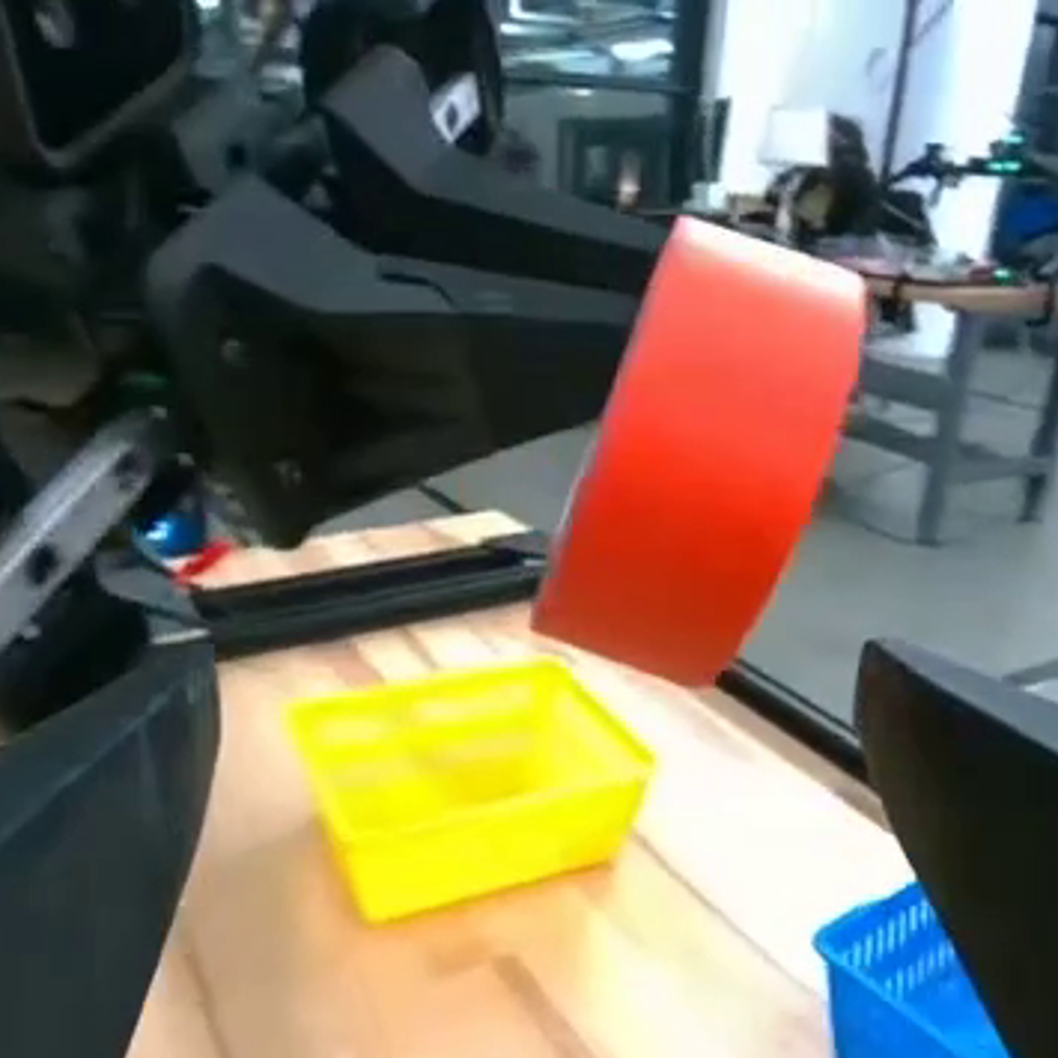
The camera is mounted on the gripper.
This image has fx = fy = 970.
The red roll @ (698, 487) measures 2.6 cm across.
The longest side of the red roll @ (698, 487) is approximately 5.6 cm.
